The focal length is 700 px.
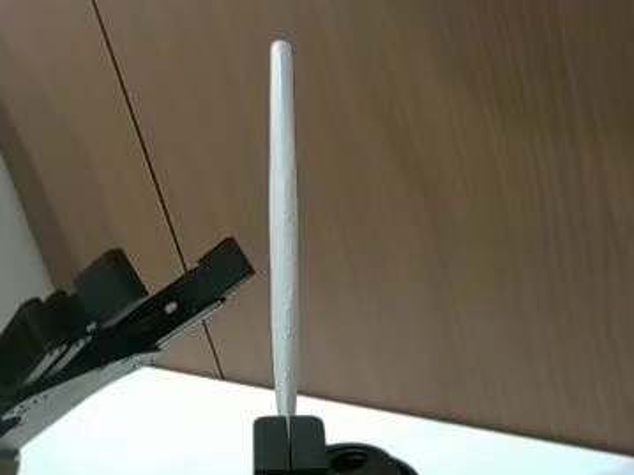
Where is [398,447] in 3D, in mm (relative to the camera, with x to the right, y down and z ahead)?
(60, 158, 524)

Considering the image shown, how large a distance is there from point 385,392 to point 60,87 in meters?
0.480

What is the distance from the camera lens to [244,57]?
21.29 inches

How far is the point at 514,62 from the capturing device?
0.403 m

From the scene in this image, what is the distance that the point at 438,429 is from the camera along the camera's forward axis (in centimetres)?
53.2

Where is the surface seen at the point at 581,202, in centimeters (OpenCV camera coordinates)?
(14.7, -1.9, 41.0)

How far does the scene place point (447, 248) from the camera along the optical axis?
1.589ft

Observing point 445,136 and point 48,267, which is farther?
point 48,267

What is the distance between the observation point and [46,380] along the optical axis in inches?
10.71

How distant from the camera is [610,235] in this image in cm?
40.7

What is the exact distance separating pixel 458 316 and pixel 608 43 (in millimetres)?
207

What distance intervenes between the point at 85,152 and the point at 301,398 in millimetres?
369

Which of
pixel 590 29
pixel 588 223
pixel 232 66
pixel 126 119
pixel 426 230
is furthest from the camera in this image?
pixel 126 119

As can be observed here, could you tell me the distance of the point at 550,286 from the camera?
0.445m

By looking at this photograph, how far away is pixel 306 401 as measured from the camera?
2.102 feet

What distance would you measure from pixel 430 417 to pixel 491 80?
0.273m

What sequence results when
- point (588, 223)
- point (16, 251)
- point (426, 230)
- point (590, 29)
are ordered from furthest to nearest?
point (16, 251) → point (426, 230) → point (588, 223) → point (590, 29)

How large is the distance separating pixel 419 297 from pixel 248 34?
0.767ft

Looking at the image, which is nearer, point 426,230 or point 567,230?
point 567,230

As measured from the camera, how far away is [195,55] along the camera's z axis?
577 mm

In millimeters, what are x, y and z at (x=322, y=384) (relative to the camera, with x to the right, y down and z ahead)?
(4, 135, 640)

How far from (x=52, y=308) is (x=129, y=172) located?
19.13 inches
